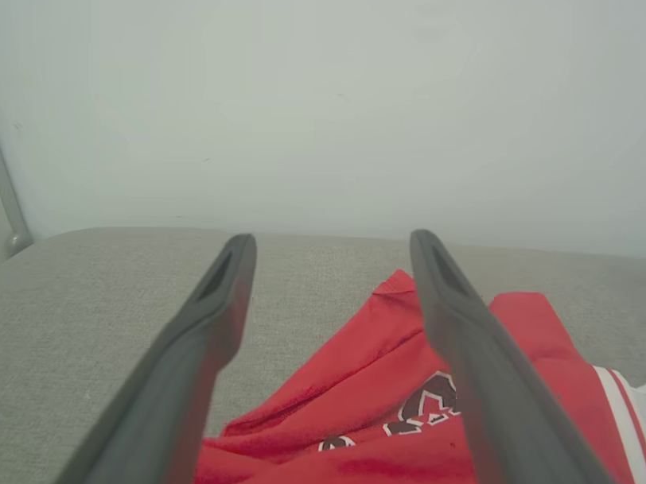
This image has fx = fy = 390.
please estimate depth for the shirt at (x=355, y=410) The depth is 256mm.
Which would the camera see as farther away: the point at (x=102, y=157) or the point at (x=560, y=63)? The point at (x=102, y=157) is the more distant one.
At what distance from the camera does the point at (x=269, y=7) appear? Its depth is about 516mm.
